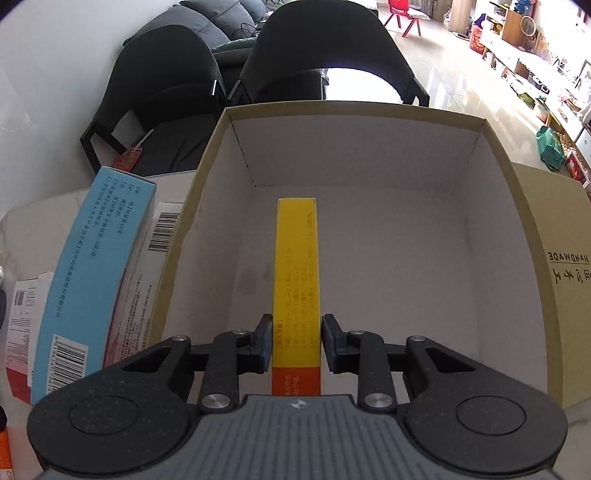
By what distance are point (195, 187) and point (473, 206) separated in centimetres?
25.3

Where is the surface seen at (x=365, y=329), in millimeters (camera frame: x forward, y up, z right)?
(232, -63, 59)

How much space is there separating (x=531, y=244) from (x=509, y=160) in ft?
0.233

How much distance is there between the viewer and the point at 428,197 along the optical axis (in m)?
0.283

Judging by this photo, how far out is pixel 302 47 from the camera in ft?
2.169

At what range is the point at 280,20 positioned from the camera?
57.3 cm

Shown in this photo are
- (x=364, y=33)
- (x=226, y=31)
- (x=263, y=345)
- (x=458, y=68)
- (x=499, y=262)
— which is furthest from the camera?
(x=458, y=68)

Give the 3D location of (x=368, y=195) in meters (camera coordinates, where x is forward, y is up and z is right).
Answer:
(0.292, 0.066, 0.077)

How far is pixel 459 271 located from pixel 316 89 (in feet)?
2.865

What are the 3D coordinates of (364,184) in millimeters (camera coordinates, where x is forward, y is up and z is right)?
(293, 79, 73)

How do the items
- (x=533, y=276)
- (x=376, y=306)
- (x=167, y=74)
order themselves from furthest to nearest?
(x=167, y=74) > (x=376, y=306) > (x=533, y=276)

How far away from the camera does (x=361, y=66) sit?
716mm

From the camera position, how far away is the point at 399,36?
6.961 ft

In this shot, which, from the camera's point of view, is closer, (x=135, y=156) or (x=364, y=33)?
(x=364, y=33)

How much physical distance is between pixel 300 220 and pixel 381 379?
107 mm

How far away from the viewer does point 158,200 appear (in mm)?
326

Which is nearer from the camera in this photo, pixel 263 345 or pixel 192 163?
pixel 263 345

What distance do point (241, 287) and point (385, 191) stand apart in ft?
0.604

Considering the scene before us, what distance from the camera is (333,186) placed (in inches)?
11.83

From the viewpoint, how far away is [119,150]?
84.4 cm

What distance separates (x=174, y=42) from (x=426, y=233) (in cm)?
93.0

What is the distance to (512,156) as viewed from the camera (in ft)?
4.147
